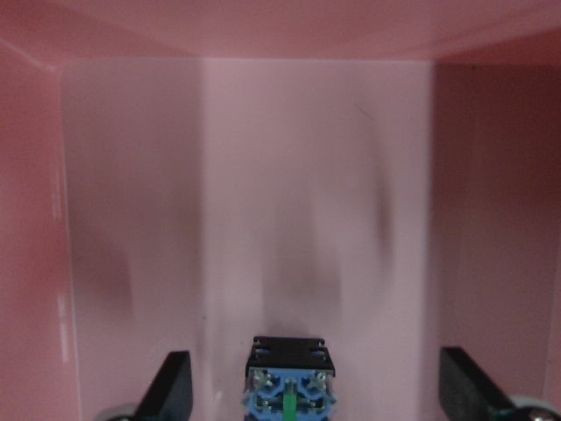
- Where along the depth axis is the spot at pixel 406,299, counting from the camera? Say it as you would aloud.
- One hundred eighty-three millimetres.
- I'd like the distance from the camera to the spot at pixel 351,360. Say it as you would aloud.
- One hundred eighty-six millimetres.
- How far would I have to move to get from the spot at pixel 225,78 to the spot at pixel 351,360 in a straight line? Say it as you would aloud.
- One hundred thirty-six millimetres.
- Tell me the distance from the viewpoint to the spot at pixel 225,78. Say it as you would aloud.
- One hundred sixty-nine millimetres.
